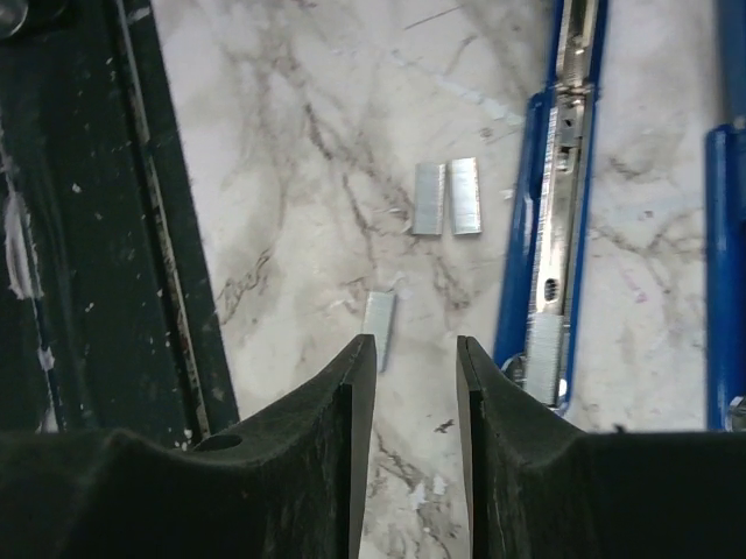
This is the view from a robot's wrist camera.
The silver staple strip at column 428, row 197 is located 10.1 centimeters from the end effector's fingertips.
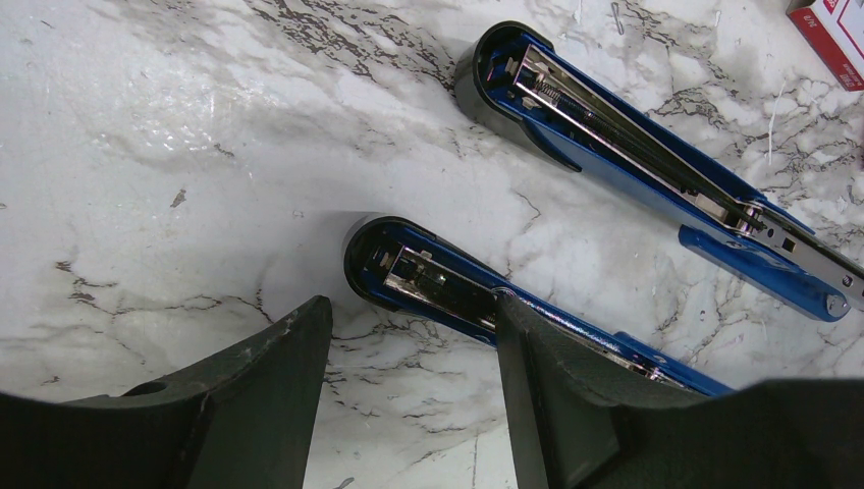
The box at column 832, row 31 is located 23.6 centimeters from the end effector's fingertips.
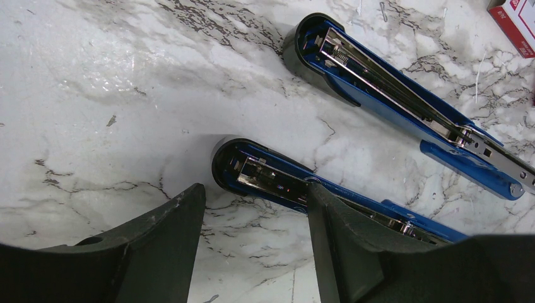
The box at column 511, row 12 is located 23.2 centimeters from the end effector's fingertips.
